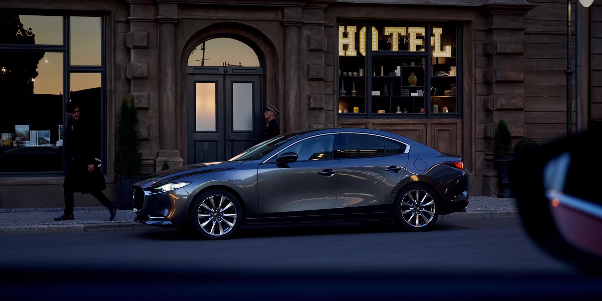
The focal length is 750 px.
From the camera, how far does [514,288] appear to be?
1.40m

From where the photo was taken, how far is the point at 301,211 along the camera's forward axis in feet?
32.8

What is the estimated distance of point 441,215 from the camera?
467 inches

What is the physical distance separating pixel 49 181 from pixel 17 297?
13.9 meters

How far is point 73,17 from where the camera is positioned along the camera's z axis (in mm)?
15102

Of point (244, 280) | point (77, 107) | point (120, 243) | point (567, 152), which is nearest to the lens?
point (567, 152)

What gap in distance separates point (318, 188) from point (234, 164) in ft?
3.84

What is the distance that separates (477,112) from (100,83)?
8220 mm

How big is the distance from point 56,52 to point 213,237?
7246 mm

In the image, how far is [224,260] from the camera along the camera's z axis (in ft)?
25.0

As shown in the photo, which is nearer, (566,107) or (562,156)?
(562,156)

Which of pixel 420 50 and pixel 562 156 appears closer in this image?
pixel 562 156

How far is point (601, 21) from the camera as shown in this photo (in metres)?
17.2

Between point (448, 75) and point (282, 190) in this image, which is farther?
point (448, 75)

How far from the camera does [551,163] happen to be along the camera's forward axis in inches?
46.4

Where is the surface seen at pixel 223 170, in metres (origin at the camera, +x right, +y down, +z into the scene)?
(-1.01, 0.26, 9.80)

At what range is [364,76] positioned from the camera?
16.6 meters

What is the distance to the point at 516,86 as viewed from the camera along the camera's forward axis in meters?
16.7

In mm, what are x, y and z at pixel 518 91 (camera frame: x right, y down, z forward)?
(4838, -1318, 16672)

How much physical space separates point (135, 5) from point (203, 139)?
3.11 meters

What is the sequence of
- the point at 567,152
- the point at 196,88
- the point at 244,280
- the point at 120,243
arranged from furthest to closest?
the point at 196,88
the point at 120,243
the point at 244,280
the point at 567,152

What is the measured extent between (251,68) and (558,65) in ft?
23.0

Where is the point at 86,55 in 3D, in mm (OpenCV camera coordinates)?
(-4324, -1927, 15156)
